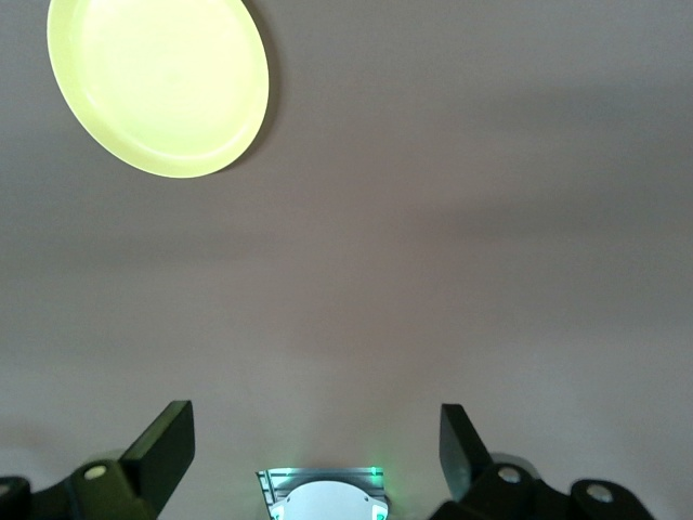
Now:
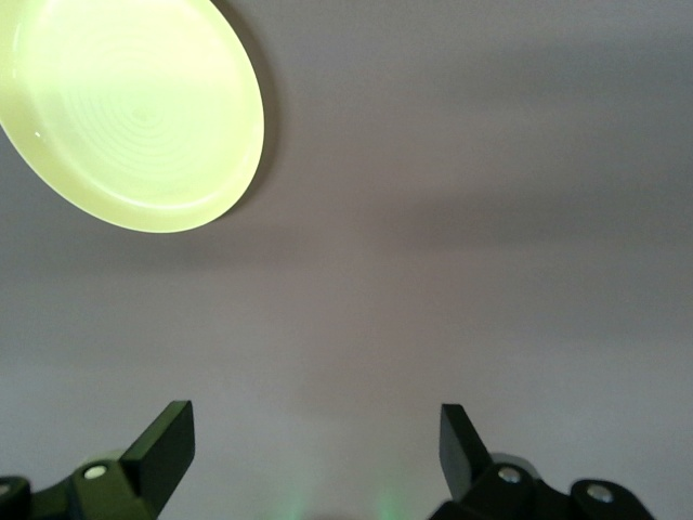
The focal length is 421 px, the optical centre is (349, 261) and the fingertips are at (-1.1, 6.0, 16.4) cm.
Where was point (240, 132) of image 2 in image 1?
[248, 103]
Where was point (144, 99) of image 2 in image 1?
[173, 69]
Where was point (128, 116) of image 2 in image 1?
[159, 80]
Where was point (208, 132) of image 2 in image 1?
[222, 102]
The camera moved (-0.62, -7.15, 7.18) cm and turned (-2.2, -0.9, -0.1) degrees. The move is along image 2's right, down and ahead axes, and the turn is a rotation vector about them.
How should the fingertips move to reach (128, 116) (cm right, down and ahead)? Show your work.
In image 1: (159, 80)
Lens distortion: small
With the camera's turn undone = (159, 80) rotated by (2.2, 0.9, 0.1) degrees = (164, 62)
Disparity in y = 62 - 116 = -54 px
Pixels from centre = 62 - 261 = -199 px
Depth = (focal length * move down - pixels from centre * move ahead) / disparity = (421 * (-7.15) - (-199) * 7.18) / (-54) = (-3010.15 - (-1428.82)) / (-54) = -1581.33 / (-54) = 29.3 cm
Right of the camera ~ -15.6 cm
Down from the camera ~ -10.2 cm
Offset = (right, down, depth) - fingertips = (-15.6, -10.2, 29.3) - (-1.1, 6.0, 16.4) = (-14.5, -16.2, 12.9) cm
Would closing now pinch that exact spot? no
